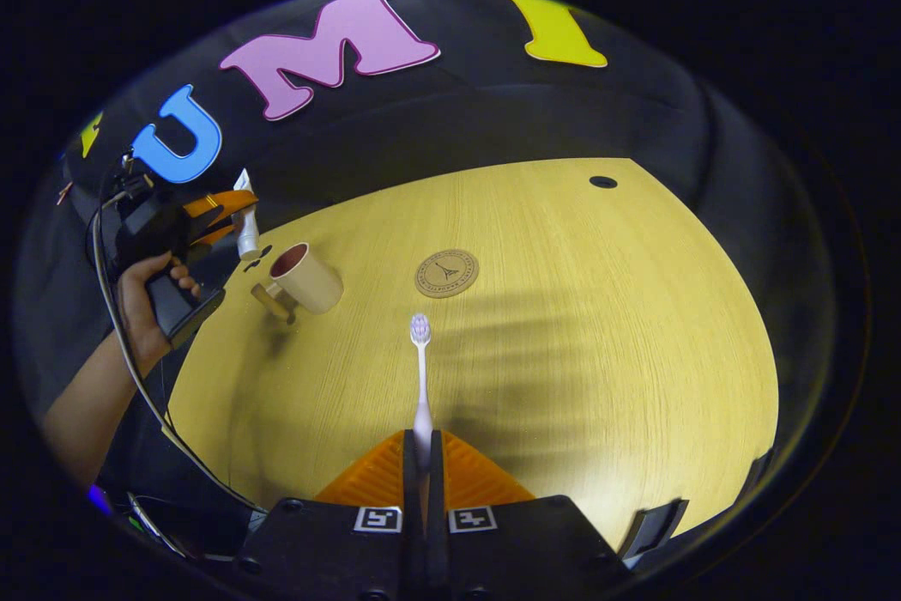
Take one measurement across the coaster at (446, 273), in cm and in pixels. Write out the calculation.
Actual size ≈ 9.1 cm
Edges: (415, 284), (477, 263)
Size in the image = √((477 − 415)² + (284 − 263)²) = 65 px
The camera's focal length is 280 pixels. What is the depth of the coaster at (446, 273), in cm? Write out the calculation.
Distance = focal length × actual size / size in the image = 280 × 9.1 / 65 = 39.2 cm
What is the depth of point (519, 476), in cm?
19.3
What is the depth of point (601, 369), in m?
0.22
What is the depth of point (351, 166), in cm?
52.0
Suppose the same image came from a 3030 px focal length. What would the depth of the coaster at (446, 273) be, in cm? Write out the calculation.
Distance = focal length × actual size / size in the image = 3030 × 9.1 / 65 = 424.2 cm
